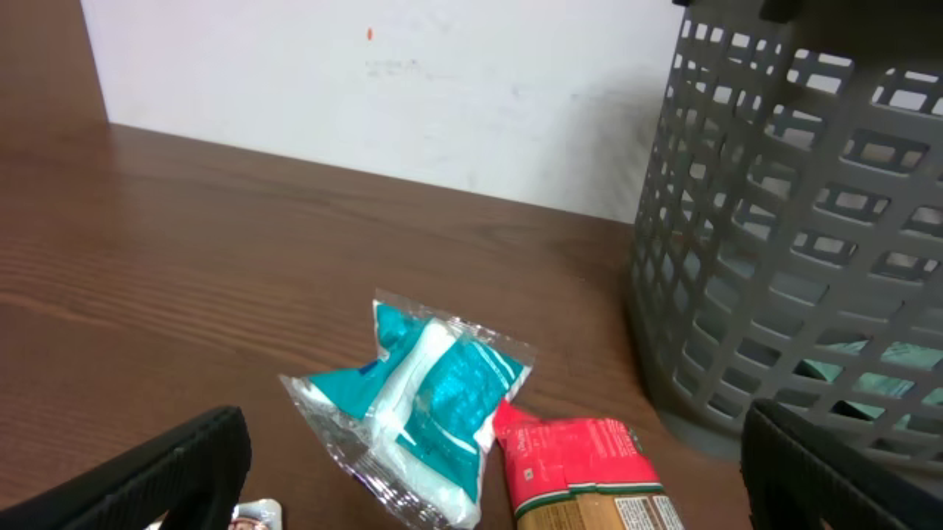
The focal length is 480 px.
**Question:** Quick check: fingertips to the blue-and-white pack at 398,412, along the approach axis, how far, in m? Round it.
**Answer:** 0.10 m more.

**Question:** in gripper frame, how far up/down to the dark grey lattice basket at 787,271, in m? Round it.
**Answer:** The gripper should go 0.03 m down.

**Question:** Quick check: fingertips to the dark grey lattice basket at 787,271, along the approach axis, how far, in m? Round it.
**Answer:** 0.13 m more.

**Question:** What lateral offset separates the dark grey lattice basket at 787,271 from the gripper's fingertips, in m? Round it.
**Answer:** Probably 0.15 m to the right.

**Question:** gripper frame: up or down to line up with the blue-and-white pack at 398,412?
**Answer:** It's down.

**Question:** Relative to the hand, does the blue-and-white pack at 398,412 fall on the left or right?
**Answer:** It's left for the blue-and-white pack at 398,412.

